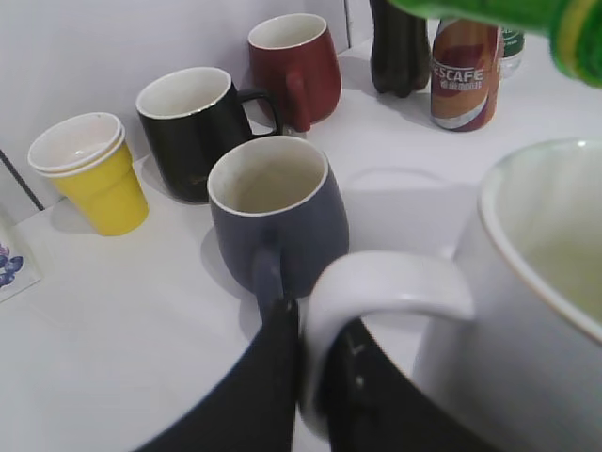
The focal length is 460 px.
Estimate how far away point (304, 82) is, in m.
0.439
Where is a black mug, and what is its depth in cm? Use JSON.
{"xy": [189, 127], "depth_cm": 36.3}
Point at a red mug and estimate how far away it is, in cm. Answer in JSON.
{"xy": [296, 66], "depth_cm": 42.9}
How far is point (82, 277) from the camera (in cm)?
36.8
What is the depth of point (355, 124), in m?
0.459
